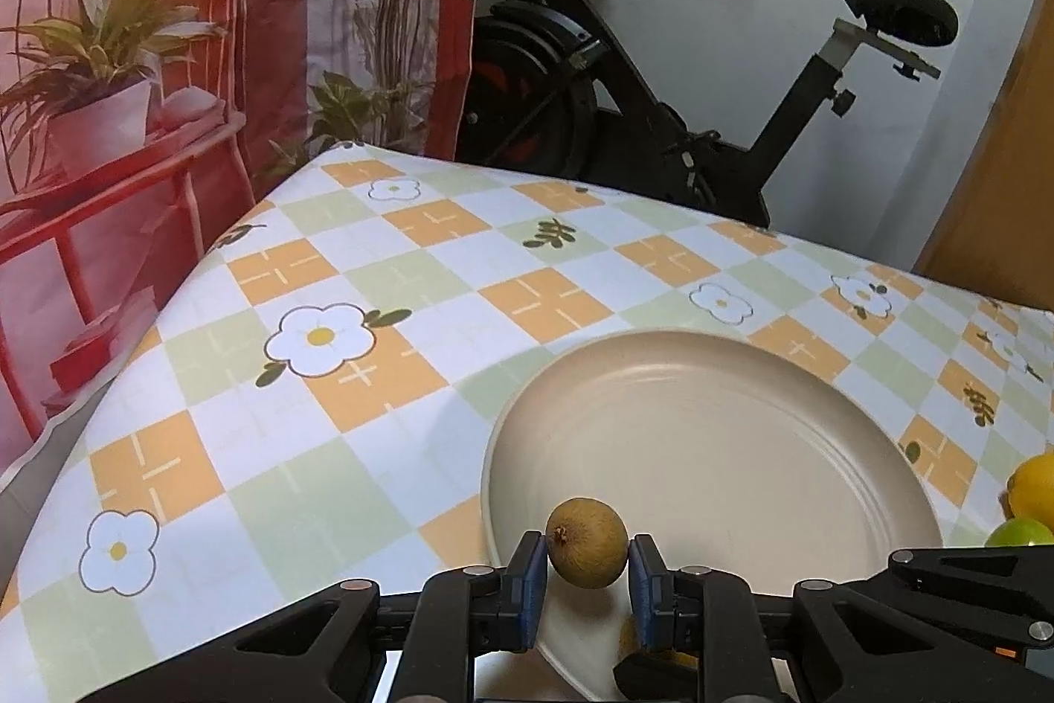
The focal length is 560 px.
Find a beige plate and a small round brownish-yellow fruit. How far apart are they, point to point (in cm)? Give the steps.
Beige plate: pixel (744, 446), depth ≈ 25.0 cm
Small round brownish-yellow fruit: pixel (586, 552), depth ≈ 14.2 cm
Offset in the image plane ≈ 7.5 cm
Depth offset = 25.0 - 14.2 = 10.8 cm
Straight-line distance = √(offset in the image plane² + depth offset²) = √(7.5² + 10.8²) = 13.1 cm
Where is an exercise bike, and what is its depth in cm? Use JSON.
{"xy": [645, 141], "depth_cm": 99.9}
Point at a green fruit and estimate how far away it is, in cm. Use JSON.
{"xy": [1020, 533], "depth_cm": 20.6}
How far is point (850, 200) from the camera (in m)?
1.15
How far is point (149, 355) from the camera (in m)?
0.22
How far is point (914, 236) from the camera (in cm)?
111.4
